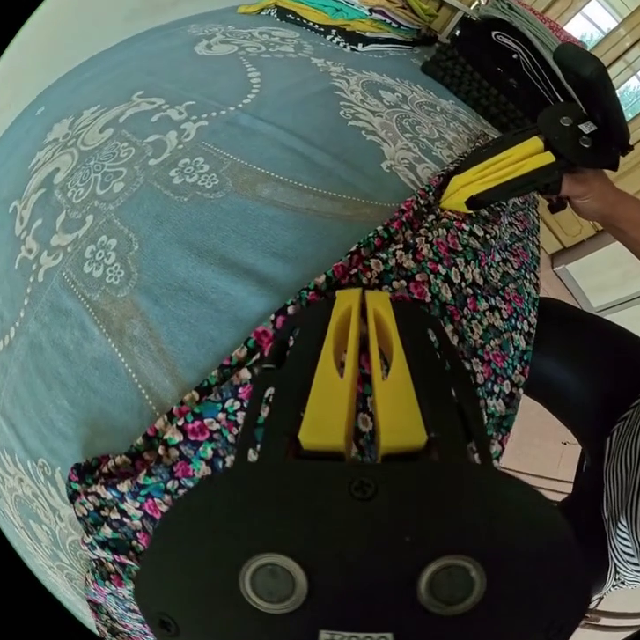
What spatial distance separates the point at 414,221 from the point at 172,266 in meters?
0.252

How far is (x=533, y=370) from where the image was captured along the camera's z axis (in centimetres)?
28.7

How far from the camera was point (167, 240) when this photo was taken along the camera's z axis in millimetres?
215

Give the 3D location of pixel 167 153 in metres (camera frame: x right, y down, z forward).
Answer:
(-0.197, -0.194, 0.233)

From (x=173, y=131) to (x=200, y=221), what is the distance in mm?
166

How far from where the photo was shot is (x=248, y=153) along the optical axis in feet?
0.829

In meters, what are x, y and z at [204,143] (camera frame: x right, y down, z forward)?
(-0.154, -0.213, 0.246)

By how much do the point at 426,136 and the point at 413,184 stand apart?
14.8 centimetres

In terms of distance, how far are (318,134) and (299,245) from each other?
0.593 ft

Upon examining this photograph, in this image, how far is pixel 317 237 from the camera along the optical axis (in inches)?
9.62

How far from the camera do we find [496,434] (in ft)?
0.697

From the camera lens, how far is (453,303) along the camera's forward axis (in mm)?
234

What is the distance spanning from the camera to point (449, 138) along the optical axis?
347 millimetres

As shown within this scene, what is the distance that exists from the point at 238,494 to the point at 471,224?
353 millimetres

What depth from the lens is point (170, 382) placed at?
193 millimetres

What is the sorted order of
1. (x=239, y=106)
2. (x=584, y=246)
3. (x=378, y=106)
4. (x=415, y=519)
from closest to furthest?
(x=415, y=519)
(x=239, y=106)
(x=378, y=106)
(x=584, y=246)

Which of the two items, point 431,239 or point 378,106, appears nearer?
point 431,239

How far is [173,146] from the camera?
237 mm

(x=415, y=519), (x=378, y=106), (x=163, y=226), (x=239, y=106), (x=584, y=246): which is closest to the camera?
(x=415, y=519)

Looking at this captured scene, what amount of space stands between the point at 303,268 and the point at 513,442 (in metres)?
1.409

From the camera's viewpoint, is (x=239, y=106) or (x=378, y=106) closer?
(x=239, y=106)

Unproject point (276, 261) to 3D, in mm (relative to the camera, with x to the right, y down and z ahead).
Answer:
(-42, -55, 231)

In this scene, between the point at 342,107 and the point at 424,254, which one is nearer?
the point at 424,254
